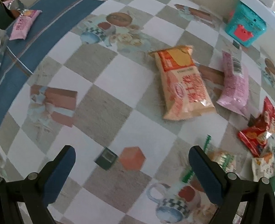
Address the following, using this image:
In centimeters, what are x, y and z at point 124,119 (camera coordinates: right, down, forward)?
(-1.6, 0.9, 17.2)

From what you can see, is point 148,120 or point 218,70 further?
point 218,70

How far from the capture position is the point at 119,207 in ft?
0.472

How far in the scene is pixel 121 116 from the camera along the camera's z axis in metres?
0.173

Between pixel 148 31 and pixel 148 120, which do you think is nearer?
pixel 148 120

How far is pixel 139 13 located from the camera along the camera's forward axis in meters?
0.223

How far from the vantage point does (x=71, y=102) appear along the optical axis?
0.568 feet

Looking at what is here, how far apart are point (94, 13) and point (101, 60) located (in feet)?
0.423

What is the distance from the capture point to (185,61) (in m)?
0.159

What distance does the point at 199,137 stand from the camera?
0.171 m

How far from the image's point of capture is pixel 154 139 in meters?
0.168

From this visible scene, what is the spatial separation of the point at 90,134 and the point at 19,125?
0.124 meters

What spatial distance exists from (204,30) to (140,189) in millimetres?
297

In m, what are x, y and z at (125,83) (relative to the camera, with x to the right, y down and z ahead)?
(-0.016, -0.039, 0.184)

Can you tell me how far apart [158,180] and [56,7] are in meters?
0.417

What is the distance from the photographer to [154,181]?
155mm

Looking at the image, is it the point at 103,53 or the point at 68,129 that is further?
the point at 103,53
